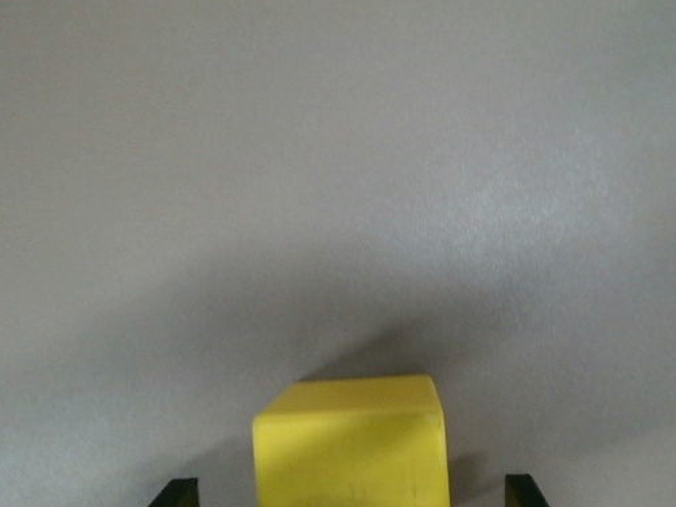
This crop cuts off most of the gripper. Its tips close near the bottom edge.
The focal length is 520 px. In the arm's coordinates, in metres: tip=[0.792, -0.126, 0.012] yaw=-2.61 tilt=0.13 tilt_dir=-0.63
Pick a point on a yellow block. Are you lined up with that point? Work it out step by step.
Yellow block: pixel (356, 490)
Spot straight below the gripper: (352, 486)
Gap right in the image ≈ 0.003 m
Gap up in the image ≈ 0.007 m
Image right, in the arm's axes = (cos(yaw), sin(yaw)) = (cos(-2.61), sin(-2.61)) = (-0.862, -0.507)
Image up, in the arm's axes = (-sin(yaw), cos(yaw)) = (0.507, -0.862)
Move = gap right × image right + gap up × image up = 0.003 × (-0.862, -0.507) + 0.007 × (0.507, -0.862) = (0.001, -0.008) m
Target = tip + move = (0.792, -0.126) + (0.001, -0.008) = (0.793, -0.134) m
Distance to move = √(0.001² + (-0.008)²) = 0.008 m
Lined up (within 0.02 m)? 0.008 < 0.02, so yes
